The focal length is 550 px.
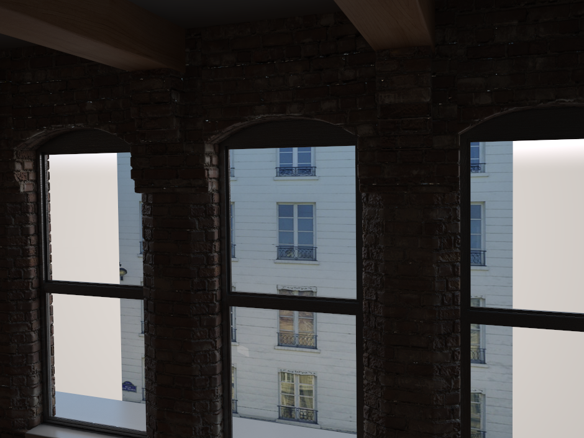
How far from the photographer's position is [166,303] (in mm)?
3520

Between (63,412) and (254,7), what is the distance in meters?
3.16

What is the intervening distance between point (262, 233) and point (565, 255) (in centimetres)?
172

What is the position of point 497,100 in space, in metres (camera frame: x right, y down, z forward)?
(1.04, -0.60, 2.77)

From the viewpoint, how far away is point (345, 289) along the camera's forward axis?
11.0 ft

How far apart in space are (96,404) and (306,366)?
1622mm

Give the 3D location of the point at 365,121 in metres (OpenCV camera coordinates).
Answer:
(0.40, -0.53, 2.99)

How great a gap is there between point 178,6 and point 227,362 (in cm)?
218

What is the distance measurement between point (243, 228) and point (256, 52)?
1.10 metres

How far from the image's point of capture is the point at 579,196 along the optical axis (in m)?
2.91

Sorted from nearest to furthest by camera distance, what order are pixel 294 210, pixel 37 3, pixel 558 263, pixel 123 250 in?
pixel 37 3
pixel 558 263
pixel 294 210
pixel 123 250

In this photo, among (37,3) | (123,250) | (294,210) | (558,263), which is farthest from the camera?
(123,250)

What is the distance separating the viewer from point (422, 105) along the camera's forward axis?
9.05 ft

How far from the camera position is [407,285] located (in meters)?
3.03

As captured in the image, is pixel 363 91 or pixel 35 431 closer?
pixel 363 91

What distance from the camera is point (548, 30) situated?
2.67 meters

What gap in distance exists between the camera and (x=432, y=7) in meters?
2.63

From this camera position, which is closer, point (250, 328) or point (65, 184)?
point (250, 328)

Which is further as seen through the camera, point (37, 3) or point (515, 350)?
point (515, 350)

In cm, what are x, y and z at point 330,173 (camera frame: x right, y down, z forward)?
(23, -27, 332)

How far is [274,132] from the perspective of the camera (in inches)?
133

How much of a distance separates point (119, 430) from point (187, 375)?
83 cm

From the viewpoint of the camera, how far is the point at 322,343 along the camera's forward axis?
3391mm
